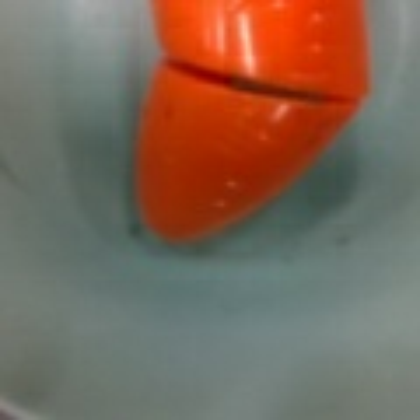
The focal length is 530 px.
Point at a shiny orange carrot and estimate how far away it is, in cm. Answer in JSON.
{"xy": [246, 96], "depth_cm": 8.0}
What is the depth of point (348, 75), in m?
0.08
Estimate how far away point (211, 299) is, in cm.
11.8
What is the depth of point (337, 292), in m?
0.12
